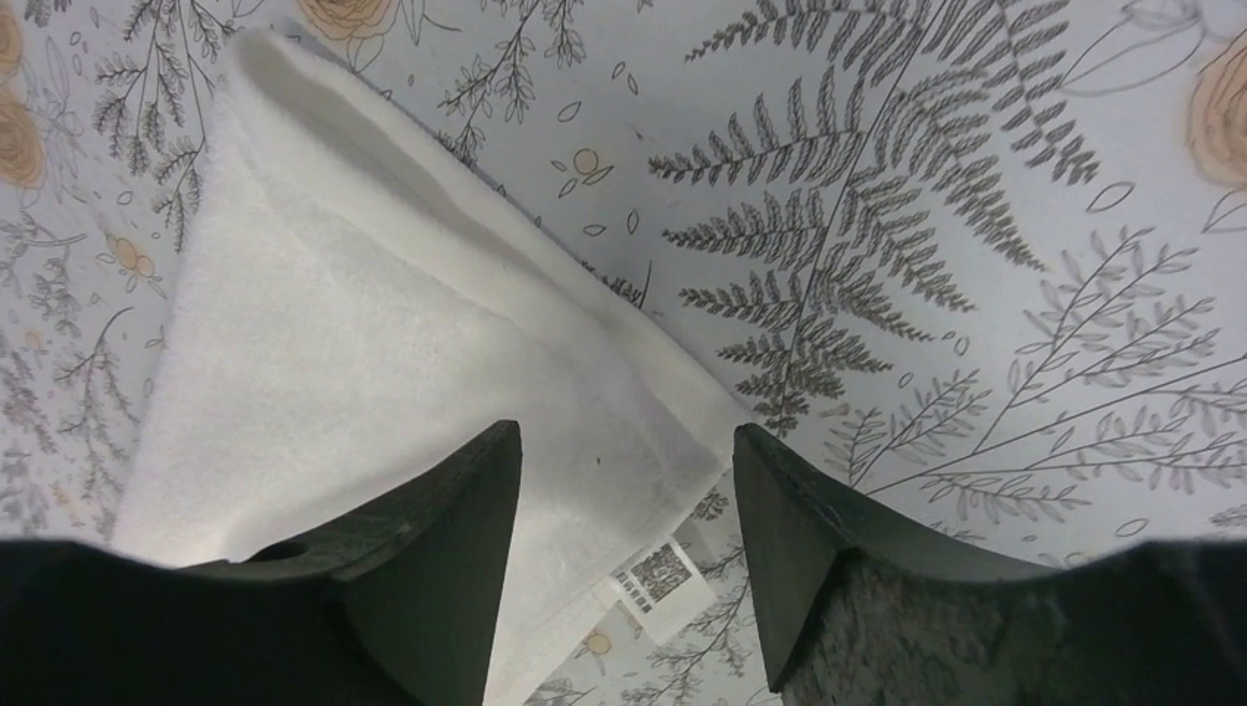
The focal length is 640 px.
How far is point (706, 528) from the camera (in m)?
0.214
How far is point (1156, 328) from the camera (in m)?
0.152
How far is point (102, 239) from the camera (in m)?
0.258
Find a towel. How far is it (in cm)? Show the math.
Position in the image: (391, 322)
Edge pixels: (176, 285), (699, 499)
Span in the image = √((699 − 176)² + (499 − 285)²) = 565 px
Real span ≈ 21.0 cm
Depth = focal length × real span / span in the image = 640 × 21.0 / 565 = 23.8 cm
